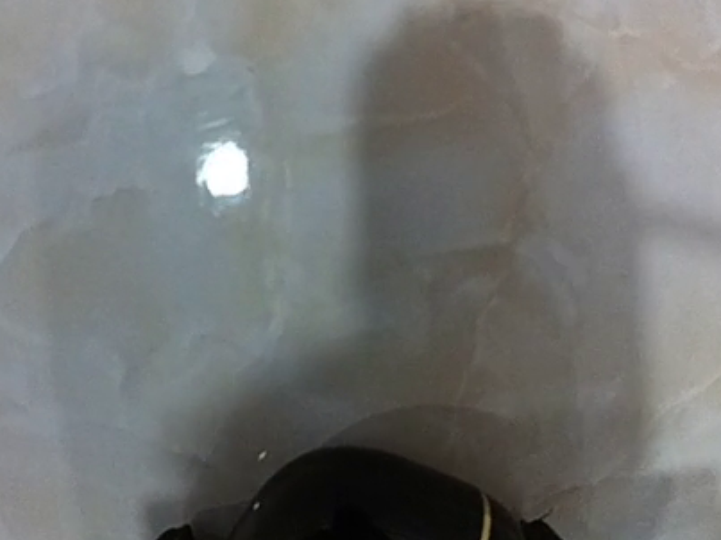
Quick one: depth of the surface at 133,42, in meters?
0.084m

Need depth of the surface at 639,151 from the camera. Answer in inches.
3.5in

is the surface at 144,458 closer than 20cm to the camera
yes

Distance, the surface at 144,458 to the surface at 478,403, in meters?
0.056m

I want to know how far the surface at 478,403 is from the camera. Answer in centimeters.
9.4cm

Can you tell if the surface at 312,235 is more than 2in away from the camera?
yes

